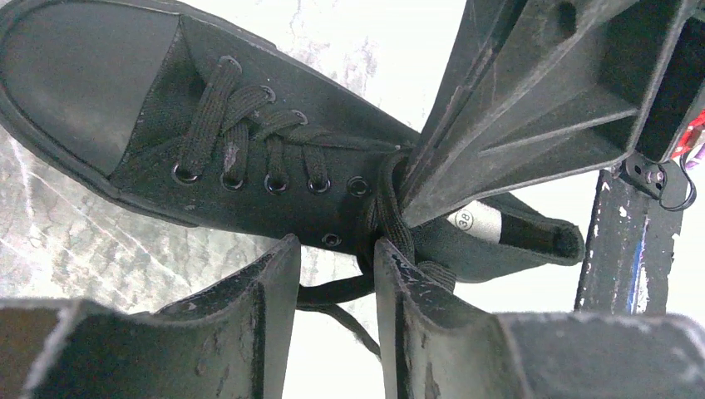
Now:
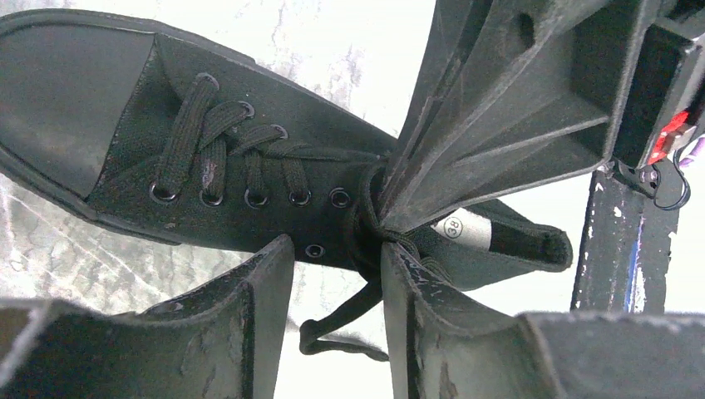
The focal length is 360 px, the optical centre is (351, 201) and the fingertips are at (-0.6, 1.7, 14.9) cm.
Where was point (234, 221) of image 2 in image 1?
[253, 206]
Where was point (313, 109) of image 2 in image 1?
[332, 96]
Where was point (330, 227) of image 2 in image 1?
[347, 216]
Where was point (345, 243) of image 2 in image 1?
[361, 233]
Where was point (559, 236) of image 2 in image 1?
[572, 230]
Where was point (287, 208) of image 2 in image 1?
[305, 195]
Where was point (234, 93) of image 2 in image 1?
[256, 77]
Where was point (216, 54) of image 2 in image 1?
[239, 38]
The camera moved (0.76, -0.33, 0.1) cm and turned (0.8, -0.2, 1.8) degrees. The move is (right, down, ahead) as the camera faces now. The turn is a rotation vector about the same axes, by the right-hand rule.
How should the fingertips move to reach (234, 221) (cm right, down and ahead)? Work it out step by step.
Same point in image 1: (253, 206)
Lens distortion: small
With the camera's turn undone = (253, 206) rotated by (-0.8, 0.2, -1.8) degrees = (255, 214)
Parallax in x = 255 - 234 = 21 px
Pixels from centre = 255 - 351 = -96 px
Depth = (focal length * move right - pixels from centre * move ahead) / parallax = (360 * 0.76 - (-96) * 0.1) / 21 = (273.6 - (-9.6)) / 21 = 283.2 / 21 = 13.5 cm
Right of the camera = (x - centre x) * depth / focal length = (234 - 351) * 13.5 / 360 = -4.4 cm
Down from the camera = (y - centre y) * depth / focal length = (221 - 201) * 13.5 / 360 = 0.8 cm
From the fingertips = (right, down, depth) - fingertips = (-4.4, 0.8, 13.5) - (-0.6, 1.7, 14.9) = (-3.8, -0.9, -1.4) cm
Between the fingers? maybe
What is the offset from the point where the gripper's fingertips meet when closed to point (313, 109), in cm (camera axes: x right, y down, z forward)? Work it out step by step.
Same point in image 1: (332, 96)
Lens distortion: small
With the camera's turn undone = (332, 96) rotated by (-0.8, 0.2, -1.8) degrees = (330, 102)
Parallax in x = 330 - 313 = 17 px
Pixels from centre = 330 - 351 = -21 px
Depth = (focal length * move right - pixels from centre * move ahead) / parallax = (360 * 0.76 - (-21) * 0.1) / 17 = (273.6 - (-2.1)) / 17 = 275.7 / 17 = 16.2 cm
Right of the camera = (x - centre x) * depth / focal length = (313 - 351) * 16.2 / 360 = -1.7 cm
Down from the camera = (y - centre y) * depth / focal length = (109 - 201) * 16.2 / 360 = -4.1 cm
From the fingertips = (right, down, depth) - fingertips = (-1.7, -4.1, 16.2) - (-0.6, 1.7, 14.9) = (-1.1, -5.8, 1.3) cm
Between the fingers? no
